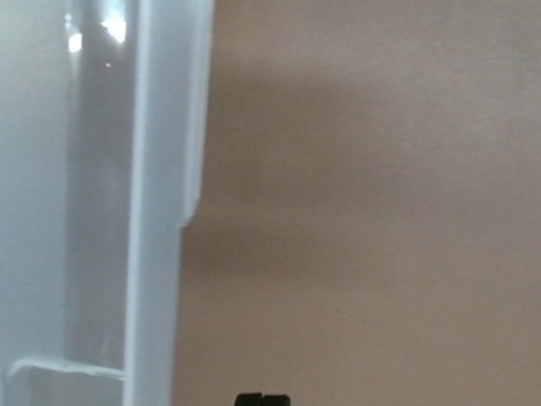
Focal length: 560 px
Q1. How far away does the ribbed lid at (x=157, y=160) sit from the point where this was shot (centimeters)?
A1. Close to 19.5 centimeters.

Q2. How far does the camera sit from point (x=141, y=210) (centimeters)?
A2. The camera is 20.3 centimeters from point (x=141, y=210).

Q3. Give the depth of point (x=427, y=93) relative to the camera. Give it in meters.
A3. Roughly 0.306 meters.

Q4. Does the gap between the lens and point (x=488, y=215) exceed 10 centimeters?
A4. yes

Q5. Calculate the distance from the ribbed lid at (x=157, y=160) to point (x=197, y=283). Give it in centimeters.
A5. Around 16.4 centimeters, point to point.

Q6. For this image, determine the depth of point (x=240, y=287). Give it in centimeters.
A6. 34.3 centimeters.

